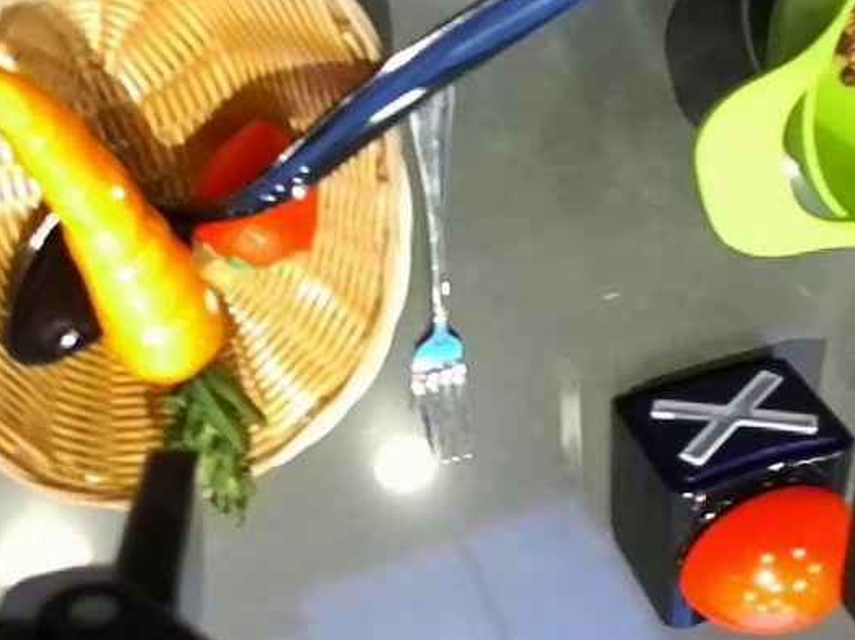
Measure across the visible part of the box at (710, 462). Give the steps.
Physical size ~ 13.1 cm
Edges: (618, 546), (803, 379)
Size in pixels = sqrt((803 - 618)**2 + (546 - 379)**2) = 249 px
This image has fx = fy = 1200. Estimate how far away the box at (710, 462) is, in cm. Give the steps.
Distance from the camera = focal length * physical size / size in pixels = 1200 * 13.1 / 249 = 63.1 cm
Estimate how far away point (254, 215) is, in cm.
46.0
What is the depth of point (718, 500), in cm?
57.7
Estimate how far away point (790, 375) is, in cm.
62.2
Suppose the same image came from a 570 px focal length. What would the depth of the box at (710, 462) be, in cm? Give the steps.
Distance from the camera = focal length * physical size / size in pixels = 570 * 13.1 / 249 = 30.0 cm
